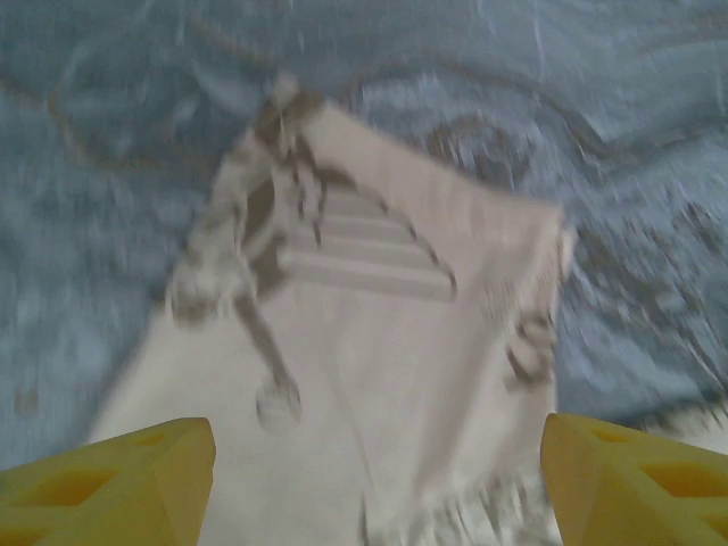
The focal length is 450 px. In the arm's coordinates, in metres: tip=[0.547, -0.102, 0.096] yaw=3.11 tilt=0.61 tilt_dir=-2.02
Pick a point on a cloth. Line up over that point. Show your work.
Cloth: pixel (357, 315)
Spot straight below the gripper: (323, 390)
Offset right in the picture ≈ 0.012 m
Offset up in the picture ≈ 0.026 m
Picture right, in the arm's axes = (cos(yaw), sin(yaw)) = (cos(3.11), sin(3.11)) = (-1.000, 0.032)
Picture up, in the arm's axes = (-sin(yaw), cos(yaw)) = (-0.032, -1.000)
Move = offset right × picture right + offset up × picture up = 0.012 × (-1.000, 0.032) + 0.026 × (-0.032, -1.000) = (-0.013, -0.026) m
Goal = tip + move = (0.547, -0.102) + (-0.013, -0.026) = (0.534, -0.128) m
Length of the move = √((-0.013)² + (-0.026)²) = 0.029 m
Lined up before moving (within 0.02 m)? 0.029 ≥ 0.02, so no
